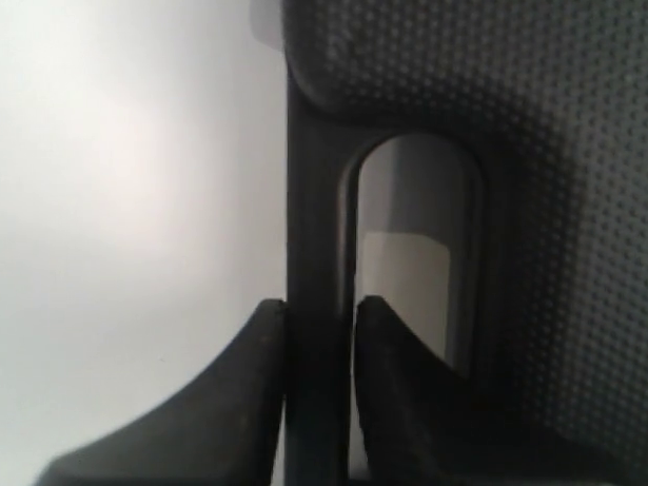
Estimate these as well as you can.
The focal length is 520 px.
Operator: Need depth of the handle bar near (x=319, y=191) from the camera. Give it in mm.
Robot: 99
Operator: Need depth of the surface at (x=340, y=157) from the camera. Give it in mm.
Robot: 97
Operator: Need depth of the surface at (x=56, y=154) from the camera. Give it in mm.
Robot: 151
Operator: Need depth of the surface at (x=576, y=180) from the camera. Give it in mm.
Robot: 82
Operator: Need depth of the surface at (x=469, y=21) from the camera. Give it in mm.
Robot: 77
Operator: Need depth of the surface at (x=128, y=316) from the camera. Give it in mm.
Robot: 160
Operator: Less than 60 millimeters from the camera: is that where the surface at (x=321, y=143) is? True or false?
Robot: false
